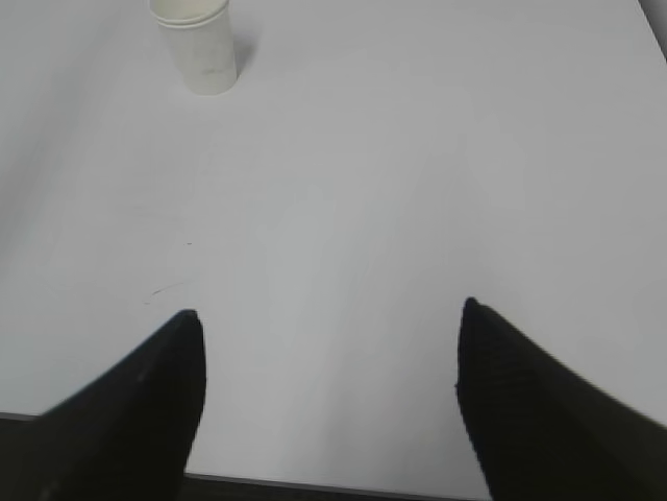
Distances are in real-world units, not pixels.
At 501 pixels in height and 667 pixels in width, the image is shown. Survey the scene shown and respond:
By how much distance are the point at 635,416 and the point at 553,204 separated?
0.367 m

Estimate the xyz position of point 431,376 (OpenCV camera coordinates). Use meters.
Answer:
(0.063, 0.095, 0.337)

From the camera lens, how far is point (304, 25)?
1.890 ft

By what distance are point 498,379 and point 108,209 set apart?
1.327ft

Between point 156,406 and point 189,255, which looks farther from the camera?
point 189,255

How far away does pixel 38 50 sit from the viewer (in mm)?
568

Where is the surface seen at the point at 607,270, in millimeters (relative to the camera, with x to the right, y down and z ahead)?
(198, 29, 377)

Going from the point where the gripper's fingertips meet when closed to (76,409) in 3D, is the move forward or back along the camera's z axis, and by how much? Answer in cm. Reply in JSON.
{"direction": "back", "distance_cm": 4.3}

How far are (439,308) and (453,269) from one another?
35 millimetres

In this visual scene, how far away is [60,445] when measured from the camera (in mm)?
69

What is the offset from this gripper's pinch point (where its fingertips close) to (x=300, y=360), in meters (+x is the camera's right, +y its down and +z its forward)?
(-0.023, 0.062, 0.227)

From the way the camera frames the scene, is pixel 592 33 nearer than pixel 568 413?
No

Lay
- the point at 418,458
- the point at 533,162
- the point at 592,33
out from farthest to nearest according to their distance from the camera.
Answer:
the point at 592,33
the point at 533,162
the point at 418,458

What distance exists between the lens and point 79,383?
1.133 feet

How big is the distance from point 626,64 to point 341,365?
41.7cm

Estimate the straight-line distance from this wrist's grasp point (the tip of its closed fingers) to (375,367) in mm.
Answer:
233

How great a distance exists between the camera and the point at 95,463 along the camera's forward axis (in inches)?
2.66

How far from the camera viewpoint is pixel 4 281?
0.395 metres

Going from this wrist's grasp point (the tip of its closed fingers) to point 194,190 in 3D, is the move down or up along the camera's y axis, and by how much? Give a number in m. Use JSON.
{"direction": "up", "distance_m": 0.061}

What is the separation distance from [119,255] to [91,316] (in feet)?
0.176

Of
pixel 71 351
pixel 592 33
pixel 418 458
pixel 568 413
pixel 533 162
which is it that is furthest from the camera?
pixel 592 33

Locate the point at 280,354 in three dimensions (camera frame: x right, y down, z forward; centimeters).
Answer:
(-3.8, 8.4, 35.1)

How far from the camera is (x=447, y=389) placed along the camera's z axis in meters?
0.332

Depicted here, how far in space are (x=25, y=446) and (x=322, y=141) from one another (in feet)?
1.368

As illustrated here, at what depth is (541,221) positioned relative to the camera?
0.405m

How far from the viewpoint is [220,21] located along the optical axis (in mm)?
460

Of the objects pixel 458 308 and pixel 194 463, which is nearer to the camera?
pixel 194 463
